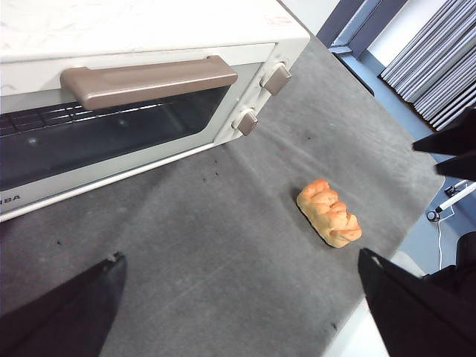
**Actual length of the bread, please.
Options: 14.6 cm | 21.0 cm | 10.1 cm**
10.1 cm

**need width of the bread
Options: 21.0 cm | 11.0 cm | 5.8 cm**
5.8 cm

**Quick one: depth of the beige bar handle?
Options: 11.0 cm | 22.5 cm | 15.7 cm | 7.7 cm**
22.5 cm

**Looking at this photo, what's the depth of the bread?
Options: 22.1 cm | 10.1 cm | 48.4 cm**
48.4 cm

